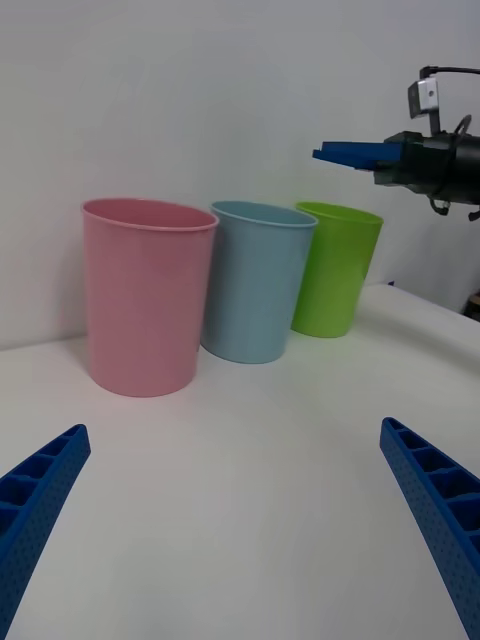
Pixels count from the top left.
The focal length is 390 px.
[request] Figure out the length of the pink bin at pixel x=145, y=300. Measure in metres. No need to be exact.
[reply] The longest visible dimension of the pink bin at pixel x=145, y=300 is 0.25 metres.
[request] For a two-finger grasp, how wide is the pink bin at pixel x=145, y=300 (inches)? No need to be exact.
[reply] Width-wise, the pink bin at pixel x=145, y=300 comes in at 5 inches.
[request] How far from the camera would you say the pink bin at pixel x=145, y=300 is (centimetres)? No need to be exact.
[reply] From the viewpoint of this photo, the pink bin at pixel x=145, y=300 is 41 centimetres away.
